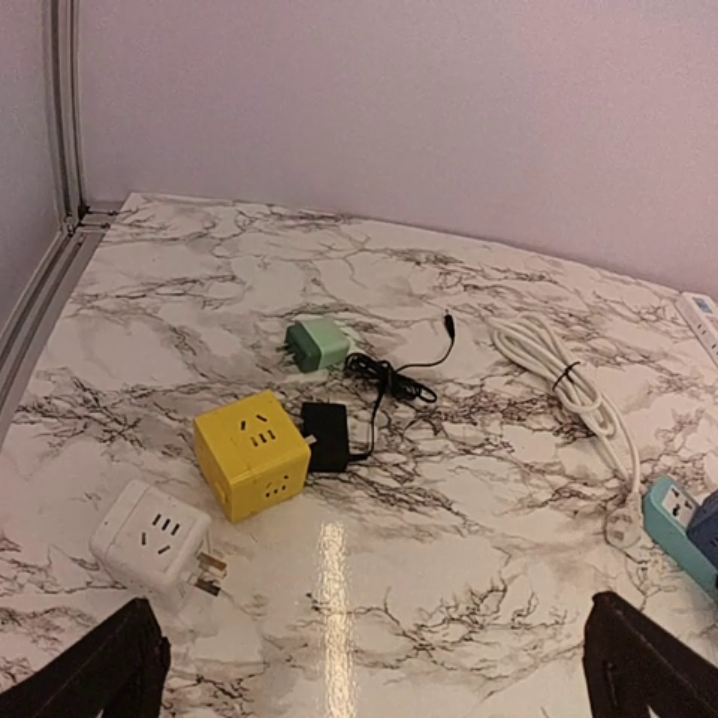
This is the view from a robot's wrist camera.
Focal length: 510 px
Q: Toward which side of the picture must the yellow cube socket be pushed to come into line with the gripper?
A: right
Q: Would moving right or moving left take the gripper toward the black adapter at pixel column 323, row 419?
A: left
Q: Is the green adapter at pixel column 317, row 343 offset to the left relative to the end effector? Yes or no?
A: yes
